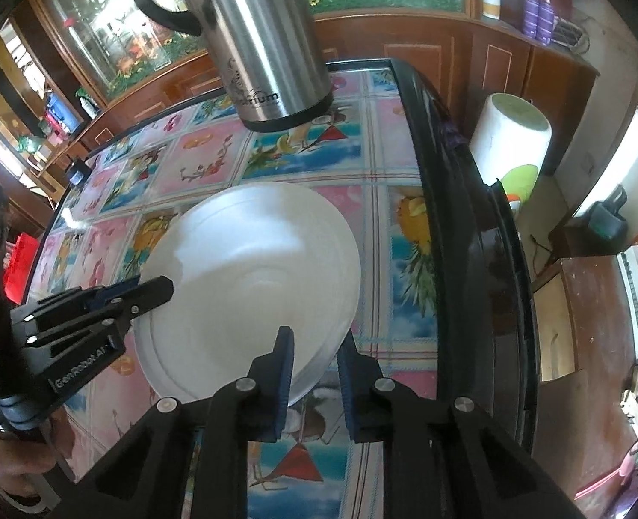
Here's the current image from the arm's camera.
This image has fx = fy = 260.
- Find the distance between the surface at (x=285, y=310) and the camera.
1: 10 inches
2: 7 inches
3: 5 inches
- 2
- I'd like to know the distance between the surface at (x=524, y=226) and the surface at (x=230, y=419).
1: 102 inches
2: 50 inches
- 2
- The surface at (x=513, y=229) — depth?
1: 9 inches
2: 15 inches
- 1
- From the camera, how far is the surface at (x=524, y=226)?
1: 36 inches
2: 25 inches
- 1
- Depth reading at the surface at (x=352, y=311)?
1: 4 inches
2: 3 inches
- 1
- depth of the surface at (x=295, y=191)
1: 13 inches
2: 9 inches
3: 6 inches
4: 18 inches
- 3
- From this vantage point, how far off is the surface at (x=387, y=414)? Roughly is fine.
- 3 inches
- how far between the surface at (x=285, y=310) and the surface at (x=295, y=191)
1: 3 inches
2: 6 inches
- 1
